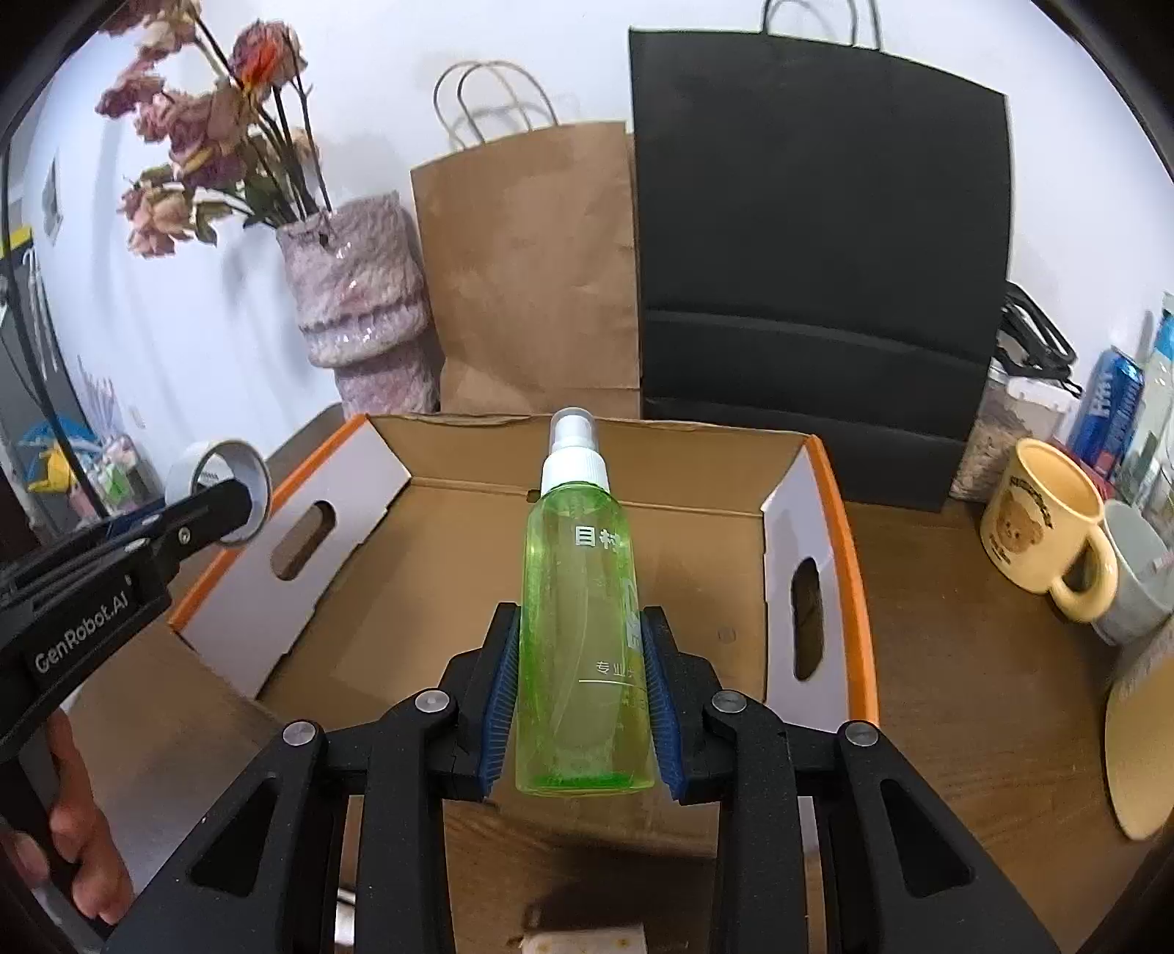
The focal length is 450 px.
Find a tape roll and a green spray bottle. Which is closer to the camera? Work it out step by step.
Tape roll: pixel (242, 461), depth: about 14.9 cm
Green spray bottle: pixel (580, 660), depth: about 9.2 cm
Depths: 9.2 < 14.9
Closer to the camera: green spray bottle
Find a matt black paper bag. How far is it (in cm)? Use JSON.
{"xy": [825, 194], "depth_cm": 18.8}
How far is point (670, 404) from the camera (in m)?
0.306
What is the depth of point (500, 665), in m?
0.088
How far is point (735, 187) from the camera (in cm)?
20.6
